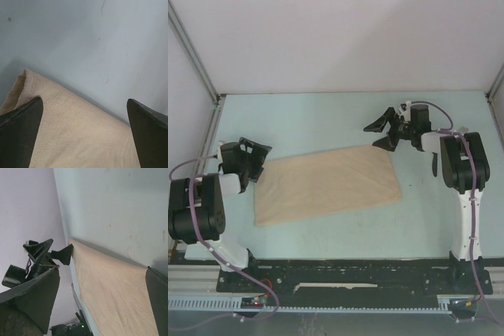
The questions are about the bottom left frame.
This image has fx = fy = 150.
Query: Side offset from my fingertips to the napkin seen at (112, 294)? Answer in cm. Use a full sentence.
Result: The sideways correction needed to align the end effector with the napkin seen at (112, 294) is 1.6 centimeters right.
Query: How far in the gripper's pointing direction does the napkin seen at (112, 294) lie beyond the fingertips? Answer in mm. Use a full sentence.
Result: Along where the gripper points, the separation between its tips and the napkin seen at (112, 294) is 27 millimeters.
